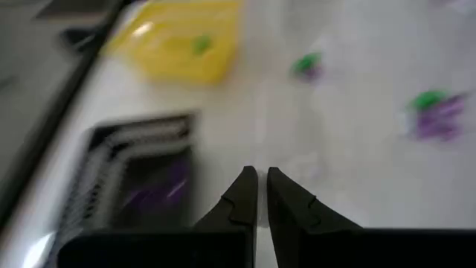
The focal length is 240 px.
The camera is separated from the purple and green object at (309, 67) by 29 centimetres.
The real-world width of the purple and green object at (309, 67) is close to 3 centimetres.
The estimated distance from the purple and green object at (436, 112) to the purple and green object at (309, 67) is 14 centimetres.
